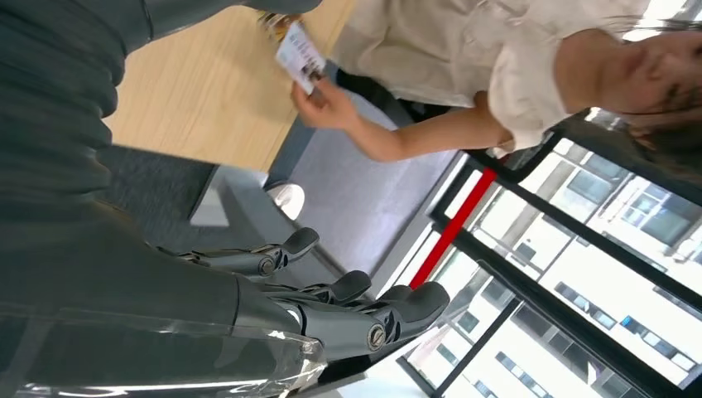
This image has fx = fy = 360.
how far between point (483,323) and point (126,199)
I need it in metres.
=> 3.11
Which has the larger distance to the camera, point (380,68) or point (486,270)?
=> point (486,270)
So how far away from us is point (126,199) in this picture (metres)?
=> 1.29
Quick one: depth of point (382,284) (metres)?
=> 3.58
Could you estimate how far point (483,323) is from the camera (metres)?
=> 3.31
What's the as-the-crow-flies distance from point (679,368) to point (382,284) (metres)?
=> 2.24
